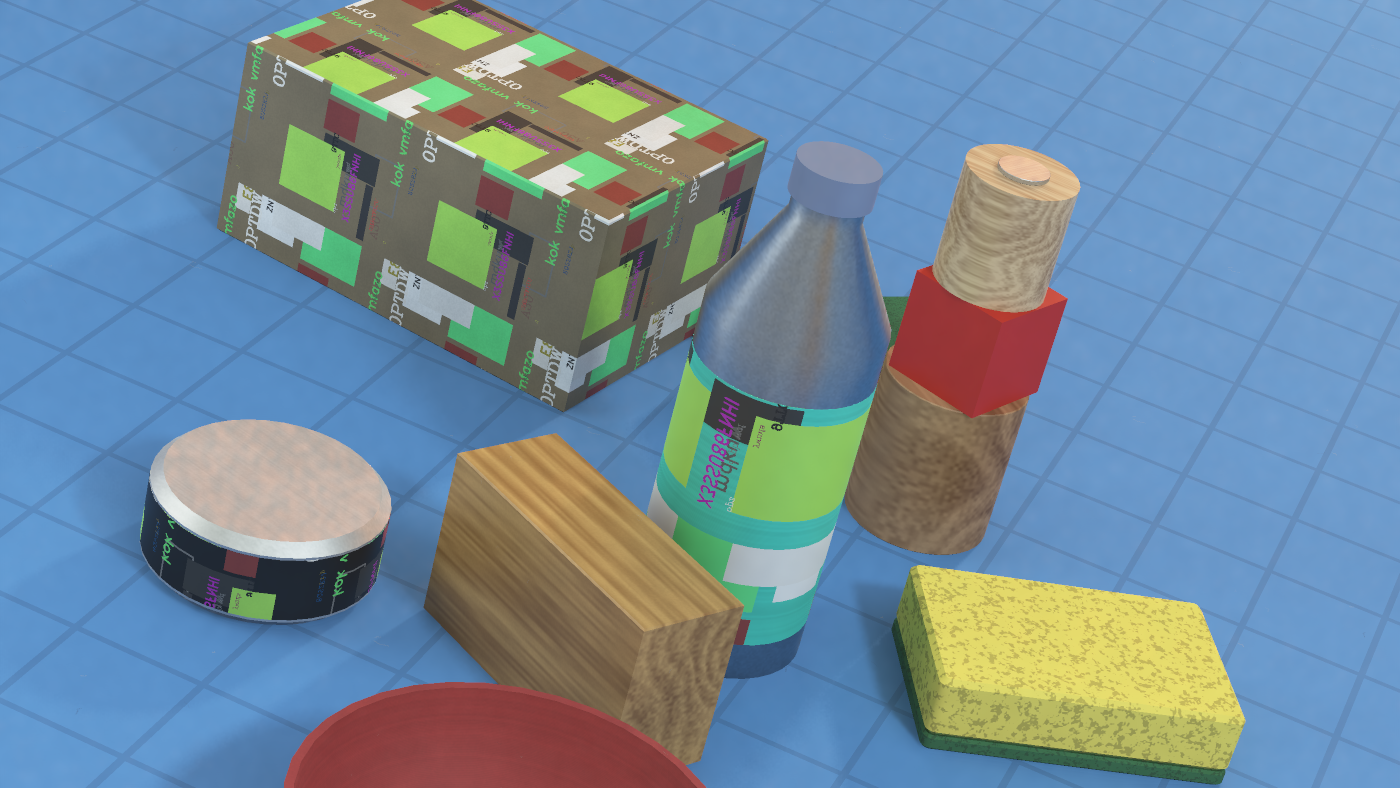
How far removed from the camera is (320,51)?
1258mm

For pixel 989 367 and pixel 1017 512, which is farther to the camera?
pixel 1017 512

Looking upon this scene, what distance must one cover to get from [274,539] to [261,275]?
248 mm

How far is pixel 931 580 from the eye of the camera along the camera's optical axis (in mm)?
1126

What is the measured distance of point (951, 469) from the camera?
1179 millimetres

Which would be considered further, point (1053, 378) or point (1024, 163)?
point (1053, 378)

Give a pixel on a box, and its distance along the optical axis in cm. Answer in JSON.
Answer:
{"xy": [487, 188], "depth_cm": 121.1}

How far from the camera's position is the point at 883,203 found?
1464mm

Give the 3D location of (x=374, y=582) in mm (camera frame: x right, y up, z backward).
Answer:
(-115, -67, -1088)

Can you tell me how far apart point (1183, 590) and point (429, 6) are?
1.334ft

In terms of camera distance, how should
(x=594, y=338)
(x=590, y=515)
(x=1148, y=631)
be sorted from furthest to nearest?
(x=594, y=338) → (x=1148, y=631) → (x=590, y=515)

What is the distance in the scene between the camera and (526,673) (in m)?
1.046

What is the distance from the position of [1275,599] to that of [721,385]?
11.90 inches

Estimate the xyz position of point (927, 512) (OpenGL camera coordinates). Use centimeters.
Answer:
(8.8, -4.6, -118.9)

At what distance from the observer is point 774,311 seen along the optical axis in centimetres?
103.0

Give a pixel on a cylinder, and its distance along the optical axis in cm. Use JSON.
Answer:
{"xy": [1004, 231], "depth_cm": 113.5}

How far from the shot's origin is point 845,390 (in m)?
1.043

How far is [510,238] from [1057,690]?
29.2cm

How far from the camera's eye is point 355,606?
1.082 m
